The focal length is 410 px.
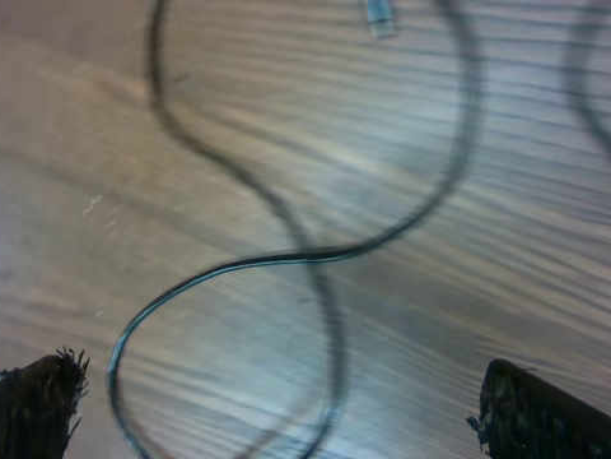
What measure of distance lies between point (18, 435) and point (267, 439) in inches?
8.44

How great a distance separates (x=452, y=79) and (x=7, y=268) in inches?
13.07

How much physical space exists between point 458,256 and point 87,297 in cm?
24.6

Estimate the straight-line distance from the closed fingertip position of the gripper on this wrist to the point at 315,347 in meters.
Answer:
0.157

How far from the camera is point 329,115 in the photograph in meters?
0.230

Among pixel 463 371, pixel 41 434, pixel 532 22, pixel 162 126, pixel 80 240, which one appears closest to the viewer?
pixel 41 434

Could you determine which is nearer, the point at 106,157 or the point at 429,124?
the point at 429,124

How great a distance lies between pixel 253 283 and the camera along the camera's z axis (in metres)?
0.252

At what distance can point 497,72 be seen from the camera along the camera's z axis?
0.208 m

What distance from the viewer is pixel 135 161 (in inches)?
10.34

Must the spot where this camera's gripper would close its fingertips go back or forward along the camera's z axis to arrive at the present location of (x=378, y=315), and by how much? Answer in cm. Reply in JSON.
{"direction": "forward", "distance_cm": 14.1}

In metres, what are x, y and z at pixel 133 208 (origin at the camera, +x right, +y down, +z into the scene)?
(-0.114, -0.014, 0.267)

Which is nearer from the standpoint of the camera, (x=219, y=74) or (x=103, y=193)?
(x=219, y=74)

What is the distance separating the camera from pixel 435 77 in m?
0.215

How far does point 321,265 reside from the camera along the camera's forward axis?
0.789 ft

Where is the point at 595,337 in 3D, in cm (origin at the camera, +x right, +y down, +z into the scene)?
(14.3, 5.3, 21.1)

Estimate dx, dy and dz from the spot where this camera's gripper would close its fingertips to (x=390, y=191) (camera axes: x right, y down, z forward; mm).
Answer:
(51, -55, 132)

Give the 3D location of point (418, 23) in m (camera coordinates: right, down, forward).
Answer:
(0.058, -0.106, 0.214)

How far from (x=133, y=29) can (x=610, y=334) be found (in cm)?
31.6

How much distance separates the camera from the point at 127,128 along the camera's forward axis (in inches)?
10.28

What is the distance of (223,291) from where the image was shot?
0.258m

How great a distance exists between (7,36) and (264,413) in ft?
1.028

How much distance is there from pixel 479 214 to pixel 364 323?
85mm

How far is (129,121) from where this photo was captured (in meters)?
0.261

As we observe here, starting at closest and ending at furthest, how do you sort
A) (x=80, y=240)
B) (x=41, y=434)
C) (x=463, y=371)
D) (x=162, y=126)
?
(x=41, y=434), (x=463, y=371), (x=162, y=126), (x=80, y=240)

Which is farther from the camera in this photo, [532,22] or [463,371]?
[463,371]

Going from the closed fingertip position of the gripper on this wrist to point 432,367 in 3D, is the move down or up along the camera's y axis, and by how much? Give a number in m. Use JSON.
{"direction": "down", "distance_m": 0.042}
